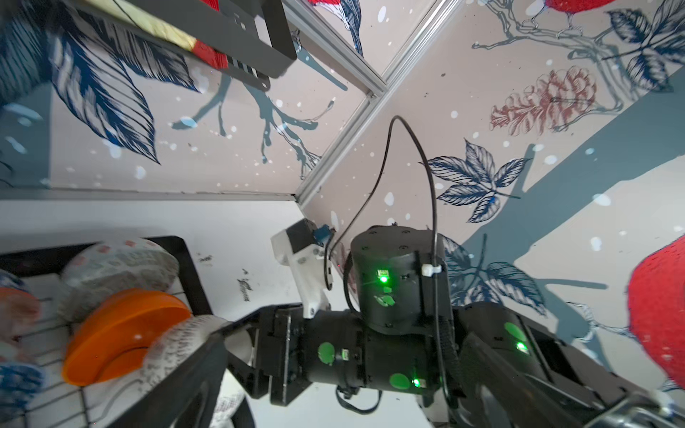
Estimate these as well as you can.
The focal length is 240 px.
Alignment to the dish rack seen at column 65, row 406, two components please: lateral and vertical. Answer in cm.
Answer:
28.7 left and 19.8 down
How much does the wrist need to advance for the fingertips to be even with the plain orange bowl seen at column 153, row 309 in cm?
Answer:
13.1
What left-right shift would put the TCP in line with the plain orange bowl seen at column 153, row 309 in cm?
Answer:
20.4 left
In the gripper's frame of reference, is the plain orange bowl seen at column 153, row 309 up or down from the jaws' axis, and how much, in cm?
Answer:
12.3 down
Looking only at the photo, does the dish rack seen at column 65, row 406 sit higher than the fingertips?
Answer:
no
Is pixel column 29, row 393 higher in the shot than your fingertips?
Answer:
no
